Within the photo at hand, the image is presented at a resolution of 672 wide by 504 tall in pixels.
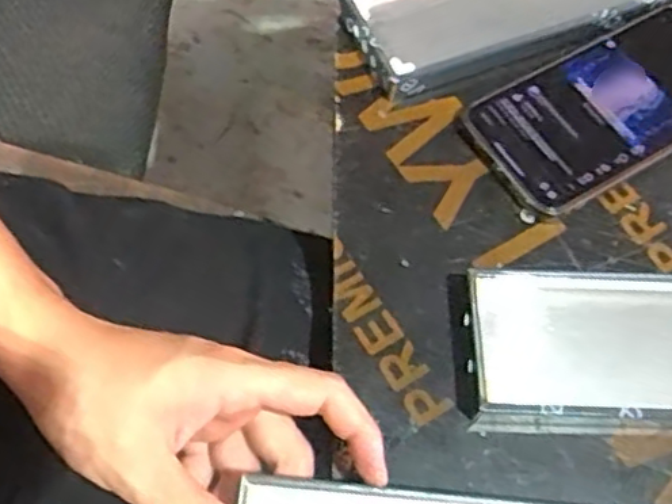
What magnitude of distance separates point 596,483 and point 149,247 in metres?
0.241

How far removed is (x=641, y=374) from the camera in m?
0.406

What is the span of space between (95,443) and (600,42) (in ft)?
1.140

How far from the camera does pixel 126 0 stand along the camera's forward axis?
0.844 metres

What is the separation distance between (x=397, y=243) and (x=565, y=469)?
13.1 centimetres

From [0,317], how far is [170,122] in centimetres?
104.1

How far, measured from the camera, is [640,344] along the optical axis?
408mm

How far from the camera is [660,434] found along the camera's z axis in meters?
0.370

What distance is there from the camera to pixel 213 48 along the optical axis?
53.55 inches

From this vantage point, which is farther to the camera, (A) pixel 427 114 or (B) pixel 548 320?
(A) pixel 427 114

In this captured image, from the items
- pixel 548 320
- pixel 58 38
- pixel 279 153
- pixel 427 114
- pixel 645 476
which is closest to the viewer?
pixel 645 476

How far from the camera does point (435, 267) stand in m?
0.399

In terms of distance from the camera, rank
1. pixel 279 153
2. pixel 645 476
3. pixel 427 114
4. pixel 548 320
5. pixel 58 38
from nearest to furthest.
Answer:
1. pixel 645 476
2. pixel 548 320
3. pixel 427 114
4. pixel 58 38
5. pixel 279 153

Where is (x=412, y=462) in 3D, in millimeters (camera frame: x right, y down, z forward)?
(34, 93, 356)

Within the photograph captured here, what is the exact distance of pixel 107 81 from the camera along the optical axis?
808 mm

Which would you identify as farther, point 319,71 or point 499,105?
point 319,71

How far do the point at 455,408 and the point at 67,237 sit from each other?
8.15 inches

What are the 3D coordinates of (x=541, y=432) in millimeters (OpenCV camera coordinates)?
(93, 82, 368)

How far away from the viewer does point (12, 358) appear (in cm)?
31.4

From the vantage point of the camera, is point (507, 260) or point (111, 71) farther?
point (111, 71)

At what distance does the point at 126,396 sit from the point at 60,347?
3.5 cm

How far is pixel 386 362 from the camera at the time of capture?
37.8 centimetres

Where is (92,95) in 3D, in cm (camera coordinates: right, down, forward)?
(-25.0, -16.1, 80.4)
